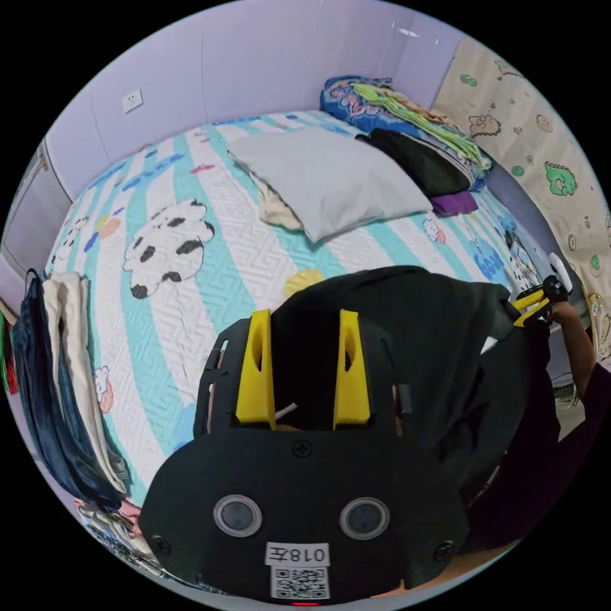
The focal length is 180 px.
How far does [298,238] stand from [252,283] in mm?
108

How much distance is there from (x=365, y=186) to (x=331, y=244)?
11.8 centimetres

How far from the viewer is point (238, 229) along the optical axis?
0.272 m

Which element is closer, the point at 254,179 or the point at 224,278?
the point at 224,278

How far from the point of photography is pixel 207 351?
0.673 feet

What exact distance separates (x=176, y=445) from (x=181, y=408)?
5.3 centimetres

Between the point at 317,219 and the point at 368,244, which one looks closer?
the point at 317,219

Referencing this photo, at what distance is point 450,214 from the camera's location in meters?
0.412

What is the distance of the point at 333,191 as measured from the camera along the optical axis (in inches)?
9.25

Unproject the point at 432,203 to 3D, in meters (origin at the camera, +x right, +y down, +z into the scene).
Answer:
(0.336, -0.285, 0.358)

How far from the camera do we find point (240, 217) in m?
0.282

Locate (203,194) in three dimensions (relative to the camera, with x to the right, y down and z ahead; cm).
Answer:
(-21.9, -24.6, 29.6)

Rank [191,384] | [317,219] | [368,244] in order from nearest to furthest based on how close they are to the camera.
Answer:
[191,384], [317,219], [368,244]

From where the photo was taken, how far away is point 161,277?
22.2 centimetres

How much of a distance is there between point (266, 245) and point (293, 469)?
0.279 m

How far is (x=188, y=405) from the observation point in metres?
0.174

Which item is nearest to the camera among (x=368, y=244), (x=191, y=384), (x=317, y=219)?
(x=191, y=384)

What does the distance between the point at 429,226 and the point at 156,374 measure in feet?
2.002

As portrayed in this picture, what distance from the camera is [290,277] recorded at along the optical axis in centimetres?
25.5

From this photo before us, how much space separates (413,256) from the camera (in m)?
0.309

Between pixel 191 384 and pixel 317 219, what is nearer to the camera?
pixel 191 384

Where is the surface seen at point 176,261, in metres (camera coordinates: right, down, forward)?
(-0.206, -0.078, 0.234)

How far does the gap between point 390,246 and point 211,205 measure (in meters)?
0.354
